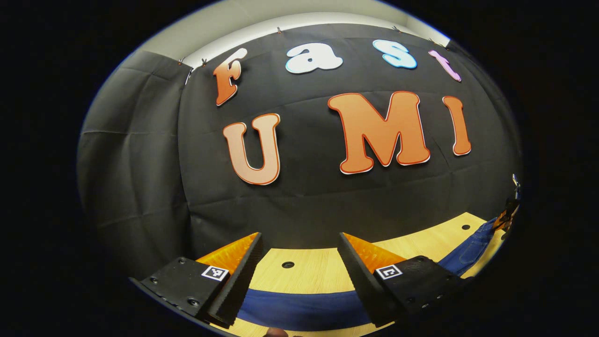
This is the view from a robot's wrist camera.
Operator: camera to the spot at pixel (361, 116) distance pls
A rough figure will do. Tell me briefly.
Robot: Close to 51 centimeters.
Operator: depth from camera for the spot at pixel (204, 99)
A rough figure will do. Tell me briefly.
Robot: Somewhere near 67 centimeters.
Operator: Is the spot at pixel (218, 188) less than 100 centimeters away from where the picture was taken? Return a boolean.
Robot: true
Operator: depth of the spot at pixel (287, 144)
A rough figure will do. Tell me briefly.
Robot: Maybe 61 centimeters.
Operator: What's the depth to the spot at pixel (206, 219)? A rough figure will do. Tell me briefly.
Robot: Around 75 centimeters.
Operator: How far does the spot at pixel (270, 186) lie from the point of view of this shot? A rough figure will do. Tell me briefly.
Robot: Looks like 68 centimeters.
Operator: how far away is the spot at pixel (248, 111) from the camera in this shot
A rough figure will do. Tell me briefly.
Robot: About 66 centimeters.
Operator: Judging from the image, how far is the spot at pixel (287, 144) from the spot at pixel (206, 219)? A rough figure will do. Tell me briefly.
Robot: roughly 70 centimeters
